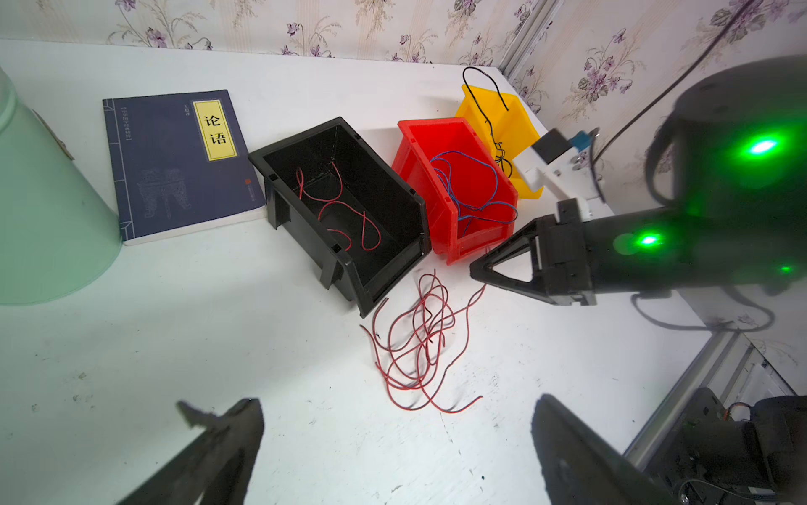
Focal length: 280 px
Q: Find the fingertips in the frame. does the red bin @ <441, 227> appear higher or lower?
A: higher
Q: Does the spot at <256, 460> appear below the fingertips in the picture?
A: yes
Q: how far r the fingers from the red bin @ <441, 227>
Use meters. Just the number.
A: 0.275
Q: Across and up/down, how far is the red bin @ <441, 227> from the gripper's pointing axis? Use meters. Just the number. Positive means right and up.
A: 0.054, -0.050
